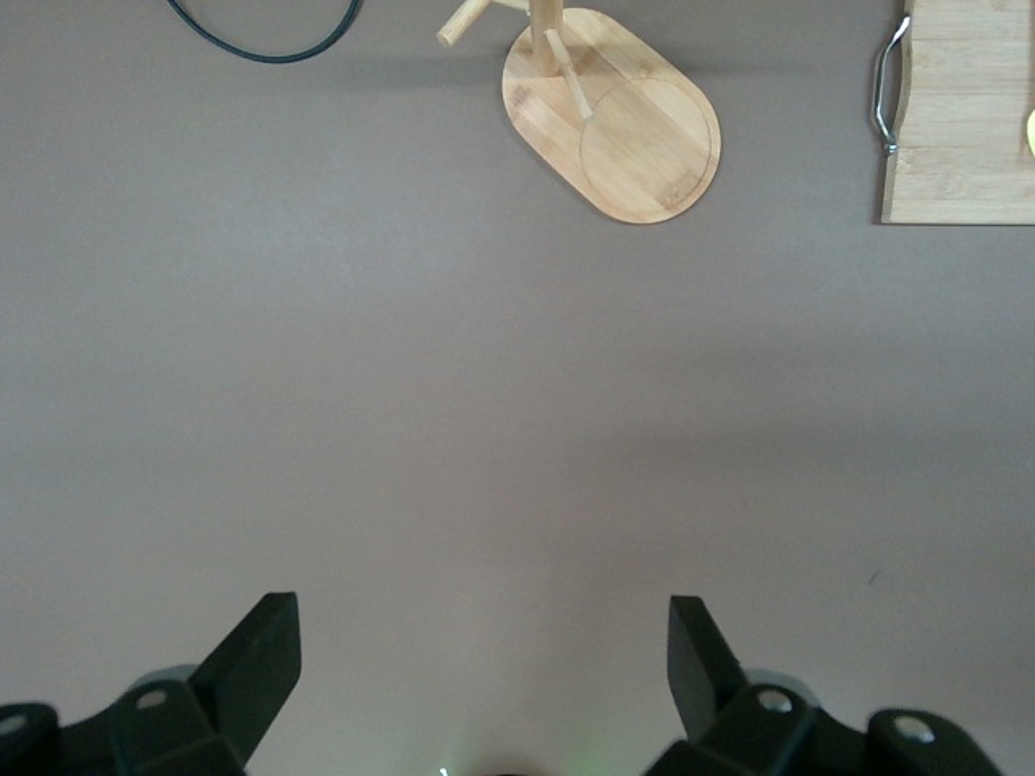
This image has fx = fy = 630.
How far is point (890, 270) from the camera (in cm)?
59.6
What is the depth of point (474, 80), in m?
0.580
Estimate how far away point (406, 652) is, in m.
0.687
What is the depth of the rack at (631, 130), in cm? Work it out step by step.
Actual span ≈ 13.5 cm
Edge pixels: (535, 151), (637, 37)
Apparent span = √((637 − 535)² + (151 − 37)²) = 153 px
Distance = focal length × actual span / apparent span = 630 × 13.5 / 153 = 55.6 cm
